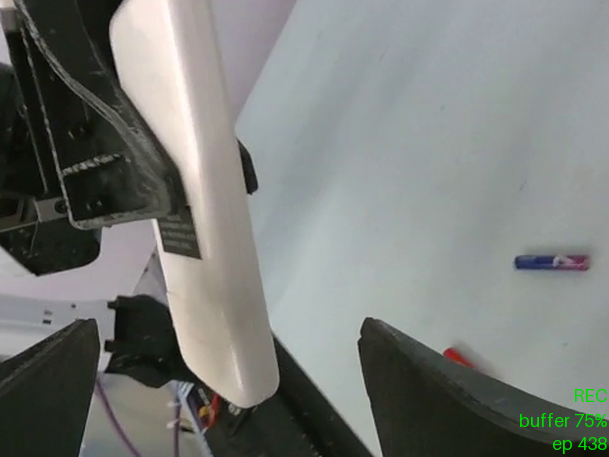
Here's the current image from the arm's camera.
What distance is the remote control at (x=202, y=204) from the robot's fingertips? 3.7 cm
